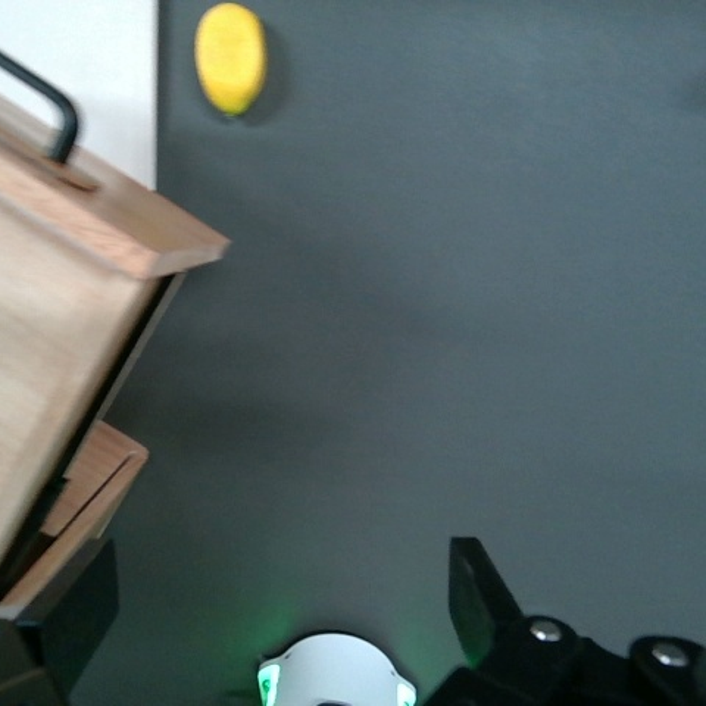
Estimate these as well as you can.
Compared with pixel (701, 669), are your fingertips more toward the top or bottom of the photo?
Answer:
top
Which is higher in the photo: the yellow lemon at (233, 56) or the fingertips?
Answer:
the yellow lemon at (233, 56)
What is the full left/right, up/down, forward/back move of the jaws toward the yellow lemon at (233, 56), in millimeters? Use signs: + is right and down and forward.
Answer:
-57, -255, 341
